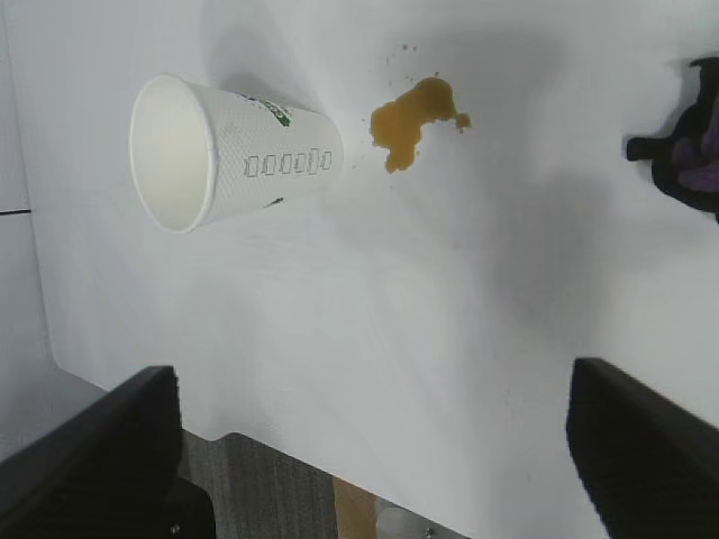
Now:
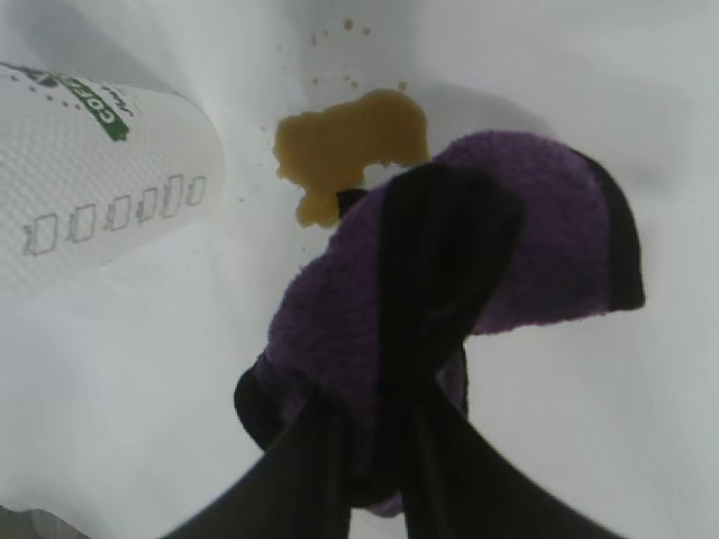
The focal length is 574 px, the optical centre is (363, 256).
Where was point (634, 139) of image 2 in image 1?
[563, 71]
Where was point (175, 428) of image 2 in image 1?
[324, 334]
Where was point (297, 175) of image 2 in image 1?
[384, 142]
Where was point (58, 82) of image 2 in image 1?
[256, 99]
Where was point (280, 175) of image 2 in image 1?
[374, 145]
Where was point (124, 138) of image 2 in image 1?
[288, 125]
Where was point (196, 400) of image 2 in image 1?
[336, 309]
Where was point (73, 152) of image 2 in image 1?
[264, 127]
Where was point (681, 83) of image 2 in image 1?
[581, 34]
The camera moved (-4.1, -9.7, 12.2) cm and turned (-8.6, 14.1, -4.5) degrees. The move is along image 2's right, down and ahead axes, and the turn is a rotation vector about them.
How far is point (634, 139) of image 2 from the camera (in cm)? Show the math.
Match in image 1: (563, 71)
Lens distortion: small
Without the rotation = (563, 71) rotated by (8.6, -14.1, 4.5) degrees = (438, -5)
Shift in x = 438 - 634 = -196 px
Pixels from centre = 438 - 363 = 75 px
Depth = (focal length · move right - pixels from centre · move ahead) / shift = (574 · (-4.1) - 75 · 12.2) / (-196) = (-2353.4 - 915) / (-196) = -3268.4 / (-196) = 16.7 cm
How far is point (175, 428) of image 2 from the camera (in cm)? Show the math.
Match in image 1: (324, 334)
Lens distortion: small
Without the rotation = (324, 334) rotated by (8.6, -14.1, 4.5) degrees = (175, 240)
Shift in y = 240 - 428 = -188 px
Pixels from centre = 240 - 256 = -16 px
Depth = (focal length · move down - pixels from centre · move ahead) / shift = (574 · (-9.7) - (-16) · 12.2) / (-188) = (-5567.8 - (-195.2)) / (-188) = -5372.6 / (-188) = 28.6 cm
